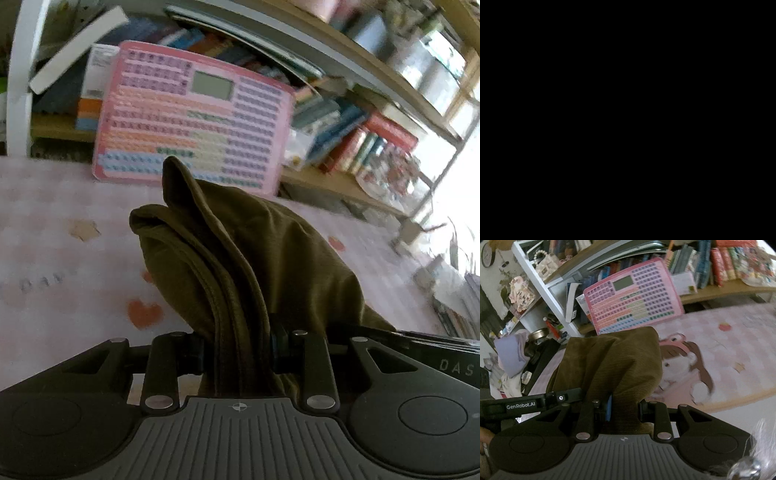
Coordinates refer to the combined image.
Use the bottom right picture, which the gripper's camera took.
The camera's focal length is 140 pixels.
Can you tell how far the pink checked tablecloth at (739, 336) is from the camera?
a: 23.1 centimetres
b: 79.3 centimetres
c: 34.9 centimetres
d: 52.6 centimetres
a
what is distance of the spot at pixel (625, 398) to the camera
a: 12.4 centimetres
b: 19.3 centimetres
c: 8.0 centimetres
a
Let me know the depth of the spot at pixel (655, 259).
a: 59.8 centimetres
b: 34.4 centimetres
b
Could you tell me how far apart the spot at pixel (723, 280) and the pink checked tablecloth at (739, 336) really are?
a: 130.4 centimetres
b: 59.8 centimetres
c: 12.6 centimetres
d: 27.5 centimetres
d
